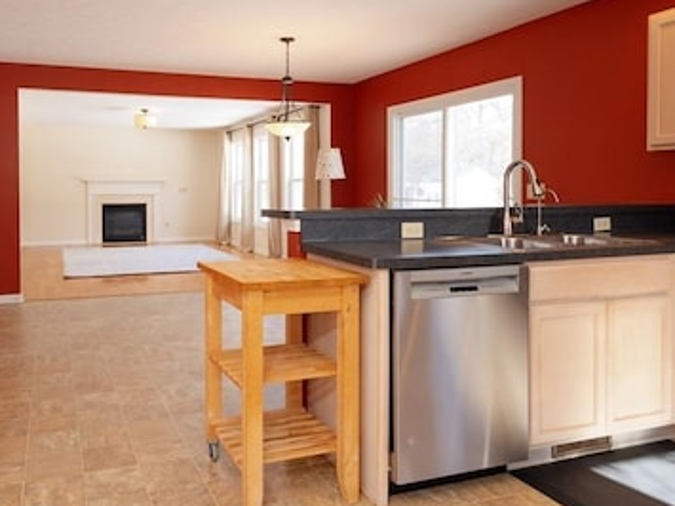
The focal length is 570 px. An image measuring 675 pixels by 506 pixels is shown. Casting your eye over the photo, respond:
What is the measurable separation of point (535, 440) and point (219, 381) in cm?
135

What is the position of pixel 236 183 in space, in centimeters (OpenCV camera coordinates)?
(-201, -137, 1088)

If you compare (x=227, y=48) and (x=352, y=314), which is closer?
(x=352, y=314)

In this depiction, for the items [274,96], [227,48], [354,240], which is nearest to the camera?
[354,240]

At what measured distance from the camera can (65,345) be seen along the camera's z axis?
4.06m

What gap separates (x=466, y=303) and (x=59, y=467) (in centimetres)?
182

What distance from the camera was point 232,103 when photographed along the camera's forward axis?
286 inches

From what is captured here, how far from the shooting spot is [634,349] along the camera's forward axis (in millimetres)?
2815

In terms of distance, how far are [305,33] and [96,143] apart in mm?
7846

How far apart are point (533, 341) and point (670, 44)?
2.03m

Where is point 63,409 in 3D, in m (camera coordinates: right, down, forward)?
(-1.47, 0.85, 2.92)

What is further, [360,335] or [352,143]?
[352,143]

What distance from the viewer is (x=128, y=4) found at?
3.74 meters

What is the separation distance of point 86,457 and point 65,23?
3344 mm

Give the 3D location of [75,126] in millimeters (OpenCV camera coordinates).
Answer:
(-5383, -2585, 10713)

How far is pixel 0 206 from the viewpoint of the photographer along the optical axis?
527cm

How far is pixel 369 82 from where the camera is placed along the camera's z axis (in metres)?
6.99

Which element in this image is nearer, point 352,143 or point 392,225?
point 392,225

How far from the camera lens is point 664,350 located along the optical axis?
2.90m

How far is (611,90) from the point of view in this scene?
422cm

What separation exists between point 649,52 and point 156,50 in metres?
3.89

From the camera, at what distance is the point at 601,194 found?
173 inches

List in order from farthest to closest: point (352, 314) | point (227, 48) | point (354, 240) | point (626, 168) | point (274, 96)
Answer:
point (274, 96) > point (227, 48) > point (626, 168) > point (354, 240) > point (352, 314)
